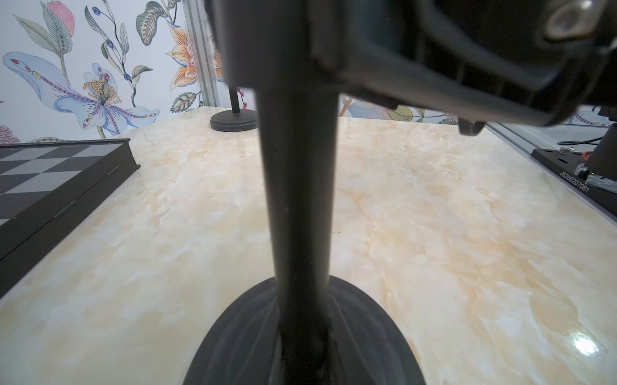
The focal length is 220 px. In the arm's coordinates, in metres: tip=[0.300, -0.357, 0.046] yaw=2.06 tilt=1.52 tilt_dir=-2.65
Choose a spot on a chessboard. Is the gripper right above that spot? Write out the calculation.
Chessboard: pixel (58, 178)
Where the gripper would land: (306, 362)
Error right in the picture ≈ -0.231 m
Error up in the picture ≈ 0.121 m
Picture right, in the arm's axes = (cos(yaw), sin(yaw)) = (cos(2.06), sin(2.06)) = (-0.470, 0.883)
Picture up, in the arm's axes = (-sin(yaw), cos(yaw)) = (-0.883, -0.470)
Move = error right · picture right + error up · picture up = -0.231 · (-0.470, 0.883) + 0.121 · (-0.883, -0.470) = (0.002, -0.261) m
Target = tip + move = (0.300, -0.357) + (0.002, -0.261) = (0.302, -0.618) m
Length of the move = √(0.002² + (-0.261)²) = 0.261 m
Lined up (within 0.02 m)? 0.261 ≥ 0.02, so no
